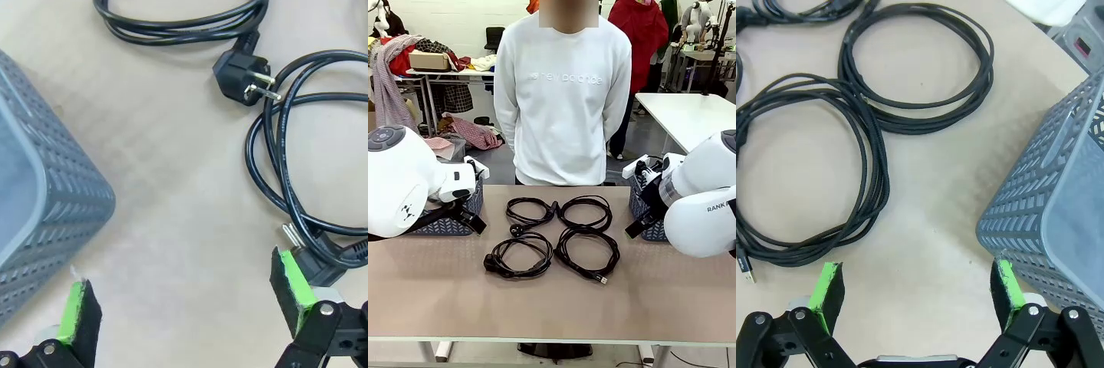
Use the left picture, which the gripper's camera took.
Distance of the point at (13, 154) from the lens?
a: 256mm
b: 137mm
a
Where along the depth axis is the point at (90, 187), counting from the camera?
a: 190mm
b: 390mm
a
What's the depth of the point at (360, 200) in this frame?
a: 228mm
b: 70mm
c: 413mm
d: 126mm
a
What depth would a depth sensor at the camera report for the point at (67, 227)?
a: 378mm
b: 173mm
b
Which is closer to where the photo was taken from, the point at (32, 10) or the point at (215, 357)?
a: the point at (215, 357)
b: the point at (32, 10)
a
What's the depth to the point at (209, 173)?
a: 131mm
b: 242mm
b
